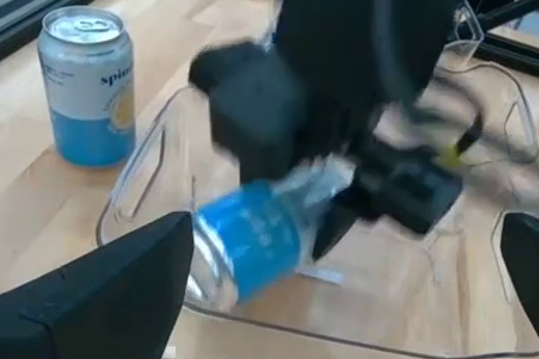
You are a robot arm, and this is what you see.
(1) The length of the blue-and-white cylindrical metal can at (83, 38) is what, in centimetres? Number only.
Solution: 12.9
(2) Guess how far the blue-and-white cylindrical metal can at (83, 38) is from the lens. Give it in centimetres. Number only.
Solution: 32.6
